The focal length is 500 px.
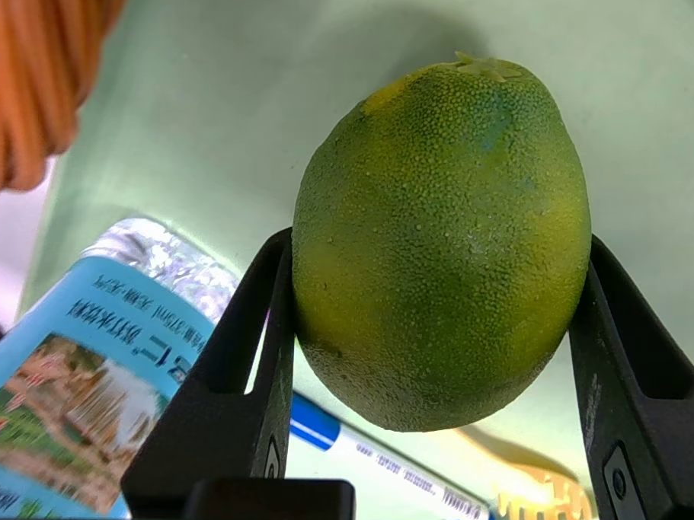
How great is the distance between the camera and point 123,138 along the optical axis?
18.2cm

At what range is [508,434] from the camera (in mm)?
218

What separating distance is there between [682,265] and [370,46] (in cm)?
11.1

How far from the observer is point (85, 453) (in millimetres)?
131

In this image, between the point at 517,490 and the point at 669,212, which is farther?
the point at 517,490

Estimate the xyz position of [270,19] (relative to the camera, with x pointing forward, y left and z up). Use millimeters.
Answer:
(138, 21, 66)

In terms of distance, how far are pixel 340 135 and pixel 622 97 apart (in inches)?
2.85

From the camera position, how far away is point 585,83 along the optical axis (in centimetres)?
12.0

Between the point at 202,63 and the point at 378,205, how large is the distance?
0.091 m

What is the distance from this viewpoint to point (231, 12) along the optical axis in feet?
0.461

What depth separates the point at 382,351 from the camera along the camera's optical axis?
3.95 inches

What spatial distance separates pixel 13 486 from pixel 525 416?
17.7 centimetres

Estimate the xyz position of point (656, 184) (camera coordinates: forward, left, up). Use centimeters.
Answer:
(12.9, -8.4, 2.1)

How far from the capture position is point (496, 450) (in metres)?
0.224

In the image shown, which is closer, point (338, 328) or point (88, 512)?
point (338, 328)

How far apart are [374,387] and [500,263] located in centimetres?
3.9

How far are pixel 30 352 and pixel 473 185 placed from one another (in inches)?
4.87

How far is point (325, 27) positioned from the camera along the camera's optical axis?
134 millimetres

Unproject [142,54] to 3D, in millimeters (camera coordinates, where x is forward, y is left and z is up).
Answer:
(156, 62, 63)

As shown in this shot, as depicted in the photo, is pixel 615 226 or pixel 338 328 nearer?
pixel 338 328

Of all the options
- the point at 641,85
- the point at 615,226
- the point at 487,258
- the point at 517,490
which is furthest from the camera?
the point at 517,490

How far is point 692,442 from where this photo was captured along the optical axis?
0.243 ft

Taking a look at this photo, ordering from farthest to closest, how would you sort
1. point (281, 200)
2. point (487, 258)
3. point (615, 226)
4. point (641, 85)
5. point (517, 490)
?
point (517, 490) → point (281, 200) → point (615, 226) → point (641, 85) → point (487, 258)
